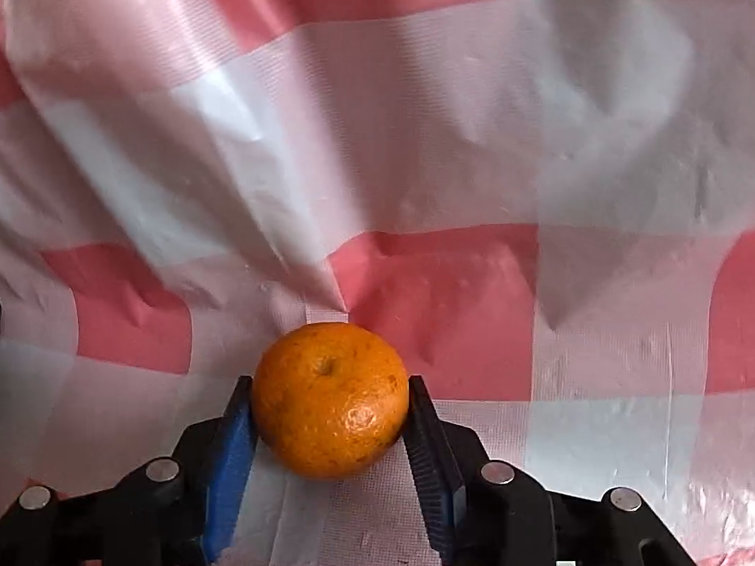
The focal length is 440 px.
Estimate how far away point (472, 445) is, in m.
0.082
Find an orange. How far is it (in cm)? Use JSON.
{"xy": [330, 385], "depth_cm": 9.2}
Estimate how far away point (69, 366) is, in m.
0.146
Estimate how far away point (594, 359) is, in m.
0.112
